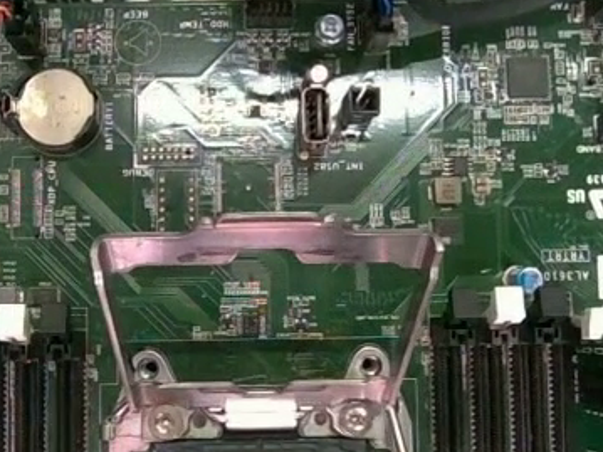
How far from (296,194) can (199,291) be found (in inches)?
1.40

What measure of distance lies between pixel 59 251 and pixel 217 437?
62mm

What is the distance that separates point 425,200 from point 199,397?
3.03 inches

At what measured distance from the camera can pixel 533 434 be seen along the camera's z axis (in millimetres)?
168

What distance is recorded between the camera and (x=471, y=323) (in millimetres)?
161

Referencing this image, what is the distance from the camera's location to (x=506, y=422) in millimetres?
168

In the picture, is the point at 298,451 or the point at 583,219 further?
the point at 583,219

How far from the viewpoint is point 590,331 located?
0.516 feet

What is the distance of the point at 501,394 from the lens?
16.9cm

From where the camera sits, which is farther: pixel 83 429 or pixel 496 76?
pixel 496 76

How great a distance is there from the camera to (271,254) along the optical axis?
6.79 inches

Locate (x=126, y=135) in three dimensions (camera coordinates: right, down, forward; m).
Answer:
(-0.046, -0.024, 0.172)

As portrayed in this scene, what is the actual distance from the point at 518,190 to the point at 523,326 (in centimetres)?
3.7

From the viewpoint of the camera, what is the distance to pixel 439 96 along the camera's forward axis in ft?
0.598

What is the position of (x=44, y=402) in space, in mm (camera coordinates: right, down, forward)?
(-64, 44, 158)

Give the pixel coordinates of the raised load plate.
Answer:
(266, 256)

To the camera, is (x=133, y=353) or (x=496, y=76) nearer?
(x=133, y=353)

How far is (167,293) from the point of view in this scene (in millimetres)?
168
